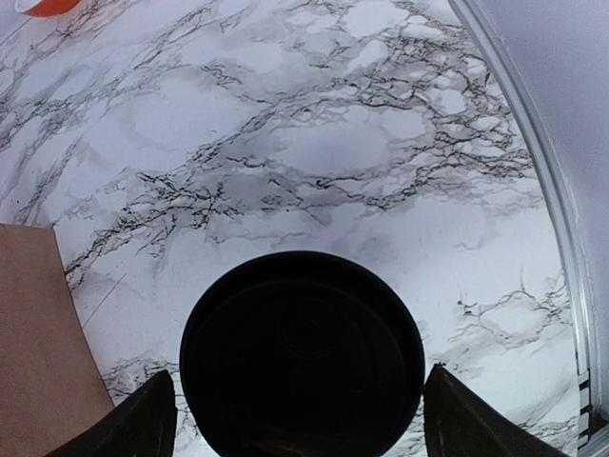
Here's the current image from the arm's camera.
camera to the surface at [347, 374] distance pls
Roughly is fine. About 4 in.
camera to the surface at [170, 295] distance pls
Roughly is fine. About 9 in.
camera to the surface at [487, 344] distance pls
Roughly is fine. About 8 in.
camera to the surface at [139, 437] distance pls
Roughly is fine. About 3 in.
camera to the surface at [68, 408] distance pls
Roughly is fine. About 7 in.
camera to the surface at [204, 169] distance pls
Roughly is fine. About 9 in.
